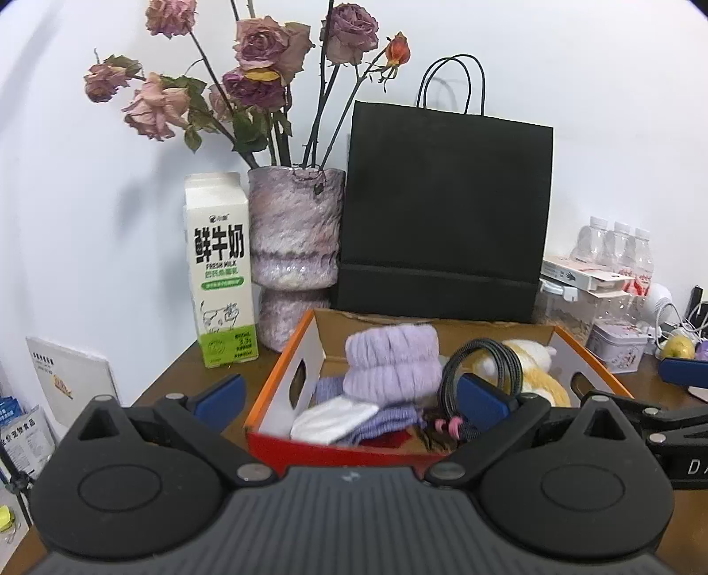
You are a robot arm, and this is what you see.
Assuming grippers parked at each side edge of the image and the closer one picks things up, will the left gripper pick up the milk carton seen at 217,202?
yes

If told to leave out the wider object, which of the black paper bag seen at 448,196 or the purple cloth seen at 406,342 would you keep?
the purple cloth

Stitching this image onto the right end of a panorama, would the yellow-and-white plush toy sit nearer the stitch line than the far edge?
no

